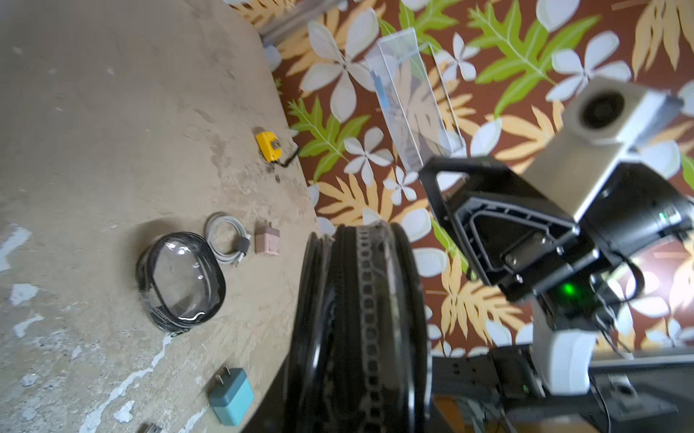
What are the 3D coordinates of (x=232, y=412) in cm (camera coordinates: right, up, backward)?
(-13.5, -22.4, -29.2)

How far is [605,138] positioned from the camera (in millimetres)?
153

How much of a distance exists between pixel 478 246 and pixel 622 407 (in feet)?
2.66

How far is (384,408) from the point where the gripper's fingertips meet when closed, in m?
0.05

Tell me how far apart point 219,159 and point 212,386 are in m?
0.31

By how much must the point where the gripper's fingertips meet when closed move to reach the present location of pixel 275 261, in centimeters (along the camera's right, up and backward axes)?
(-13.6, -3.7, -38.0)

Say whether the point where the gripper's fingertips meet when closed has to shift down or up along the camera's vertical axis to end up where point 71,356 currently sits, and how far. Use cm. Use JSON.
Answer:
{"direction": "down", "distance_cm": 6.0}

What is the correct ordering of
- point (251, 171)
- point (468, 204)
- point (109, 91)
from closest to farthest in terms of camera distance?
point (468, 204) → point (109, 91) → point (251, 171)

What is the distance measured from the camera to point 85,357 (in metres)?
0.21

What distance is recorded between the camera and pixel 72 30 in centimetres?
25.7

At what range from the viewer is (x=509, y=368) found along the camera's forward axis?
1.361 feet

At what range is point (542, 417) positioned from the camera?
1.255ft

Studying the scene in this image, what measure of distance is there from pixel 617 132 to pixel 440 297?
632mm

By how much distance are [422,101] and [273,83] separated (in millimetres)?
393

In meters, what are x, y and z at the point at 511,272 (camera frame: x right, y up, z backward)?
(0.121, -0.040, -0.176)

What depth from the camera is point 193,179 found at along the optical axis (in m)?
0.35

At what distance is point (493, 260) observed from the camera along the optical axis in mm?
175

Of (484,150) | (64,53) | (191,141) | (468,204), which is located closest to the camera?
(468,204)

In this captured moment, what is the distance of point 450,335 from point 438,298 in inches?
4.50

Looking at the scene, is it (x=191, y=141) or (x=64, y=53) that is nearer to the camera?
(x=64, y=53)

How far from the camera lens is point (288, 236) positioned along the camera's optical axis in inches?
21.26

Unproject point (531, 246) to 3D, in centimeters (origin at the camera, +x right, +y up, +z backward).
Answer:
(12.8, -2.1, -16.7)

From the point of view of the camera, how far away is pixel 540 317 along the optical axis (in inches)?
12.42

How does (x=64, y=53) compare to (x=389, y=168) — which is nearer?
(x=64, y=53)

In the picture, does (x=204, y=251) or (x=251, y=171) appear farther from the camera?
(x=251, y=171)

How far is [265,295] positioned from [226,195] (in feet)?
0.58

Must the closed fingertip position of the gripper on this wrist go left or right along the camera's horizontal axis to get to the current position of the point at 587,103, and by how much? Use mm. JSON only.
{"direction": "right", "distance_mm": 163}
